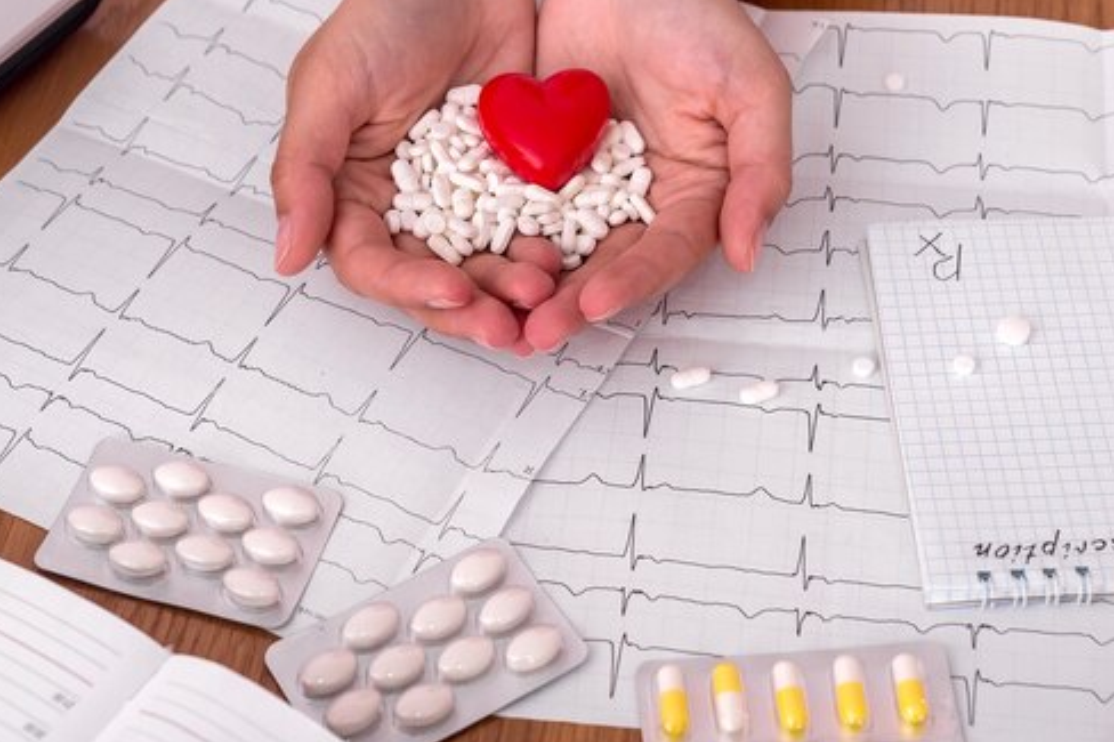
Question: What is the distance between the camera and the pile of white pill? [cm] Return JSON.
Answer: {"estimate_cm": 95.1}

Question: the depth at point (x=286, y=478)? [cm] Return JSON.
Answer: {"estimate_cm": 89.9}

Question: What's the z-distance of the red heart figurine from the camera? [cm] Return JSON.
Answer: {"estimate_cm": 95.3}

